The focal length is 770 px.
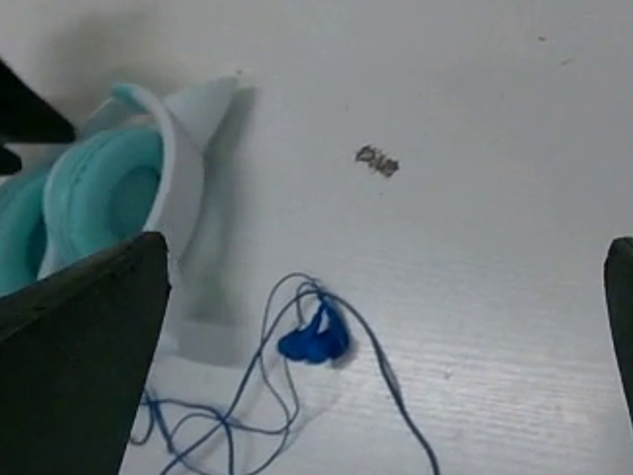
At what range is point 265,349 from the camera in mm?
429

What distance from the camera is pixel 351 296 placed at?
411 millimetres

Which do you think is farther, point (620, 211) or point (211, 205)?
point (211, 205)

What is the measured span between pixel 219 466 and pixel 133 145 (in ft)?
0.595

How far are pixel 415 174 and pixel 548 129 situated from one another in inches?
2.96

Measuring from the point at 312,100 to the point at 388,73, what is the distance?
2.01 inches

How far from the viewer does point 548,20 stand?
39.3 cm

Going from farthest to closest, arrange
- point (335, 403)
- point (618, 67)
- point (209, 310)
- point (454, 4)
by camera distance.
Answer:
point (209, 310) > point (454, 4) > point (335, 403) > point (618, 67)

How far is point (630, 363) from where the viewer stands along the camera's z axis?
0.131m

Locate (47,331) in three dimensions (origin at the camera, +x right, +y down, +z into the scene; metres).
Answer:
(-0.036, 0.012, 0.109)

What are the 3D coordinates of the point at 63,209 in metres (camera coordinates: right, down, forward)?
(-0.133, -0.016, 0.426)

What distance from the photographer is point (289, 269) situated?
1.426 feet

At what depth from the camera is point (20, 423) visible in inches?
4.06

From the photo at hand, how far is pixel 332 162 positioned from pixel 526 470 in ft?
0.640

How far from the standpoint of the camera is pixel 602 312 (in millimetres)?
342

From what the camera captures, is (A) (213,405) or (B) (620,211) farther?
(A) (213,405)

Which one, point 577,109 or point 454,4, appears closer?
point 577,109

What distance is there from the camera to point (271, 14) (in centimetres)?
49.5

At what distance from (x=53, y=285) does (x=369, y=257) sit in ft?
0.982

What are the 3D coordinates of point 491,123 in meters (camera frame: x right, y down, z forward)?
(0.093, -0.060, 0.394)

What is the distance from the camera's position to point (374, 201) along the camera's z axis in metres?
0.419

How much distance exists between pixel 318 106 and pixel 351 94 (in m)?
0.022

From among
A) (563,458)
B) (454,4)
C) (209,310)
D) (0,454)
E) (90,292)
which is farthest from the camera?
(209,310)
